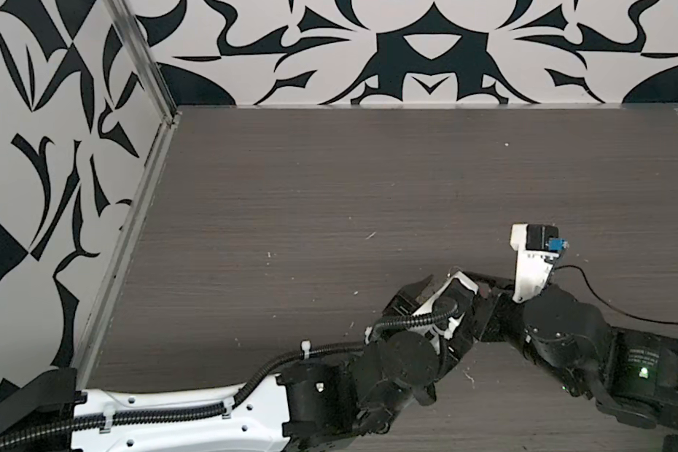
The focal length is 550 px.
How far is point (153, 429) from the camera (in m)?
0.460
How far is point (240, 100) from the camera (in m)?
1.273
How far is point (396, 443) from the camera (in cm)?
79.8
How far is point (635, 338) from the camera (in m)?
0.553
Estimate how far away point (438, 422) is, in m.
0.815
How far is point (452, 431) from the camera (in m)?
0.813
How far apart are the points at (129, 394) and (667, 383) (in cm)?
47.9
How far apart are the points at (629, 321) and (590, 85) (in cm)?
70.4
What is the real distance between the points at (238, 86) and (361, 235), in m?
0.473
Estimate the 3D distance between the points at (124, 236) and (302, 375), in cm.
69.7
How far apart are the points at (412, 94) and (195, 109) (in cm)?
49.5
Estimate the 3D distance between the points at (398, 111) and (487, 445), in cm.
71.7
